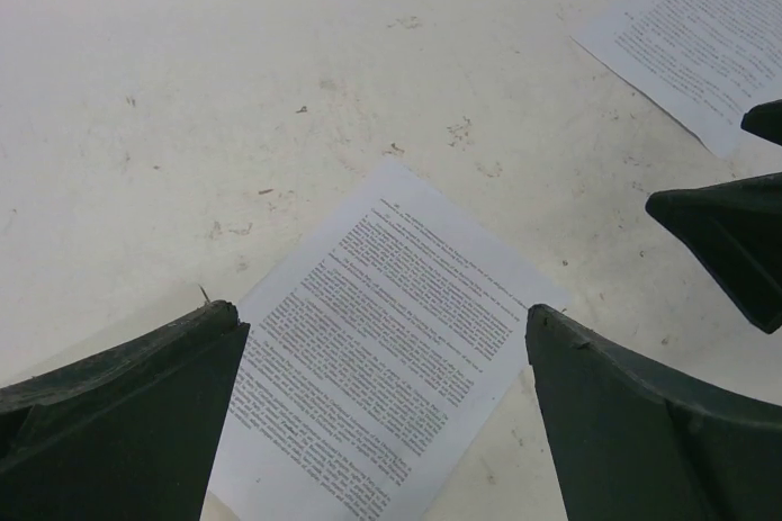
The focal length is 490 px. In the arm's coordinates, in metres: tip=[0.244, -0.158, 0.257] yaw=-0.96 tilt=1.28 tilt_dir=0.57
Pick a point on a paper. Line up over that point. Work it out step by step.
Paper: at (385, 313)
Where the gripper would land: (352, 398)
Gap right in the picture ~ 0.025 m
Gap up in the picture ~ 0.068 m
Picture right, in the arm's axes = (cos(yaw), sin(yaw)) = (cos(-0.96), sin(-0.96)) = (0.574, -0.819)
Picture up, in the arm's axes = (-sin(yaw), cos(yaw)) = (0.819, 0.574)
Move = gap right * picture right + gap up * picture up = 0.025 * (0.574, -0.819) + 0.068 * (0.819, 0.574) = (0.070, 0.019) m
Goal = tip + move = (0.244, -0.158) + (0.070, 0.019) = (0.314, -0.139) m
Distance to move = sqrt(0.070**2 + 0.019**2) = 0.073 m
Lined up already (within 0.02 m)? 0.073 >= 0.02, so no
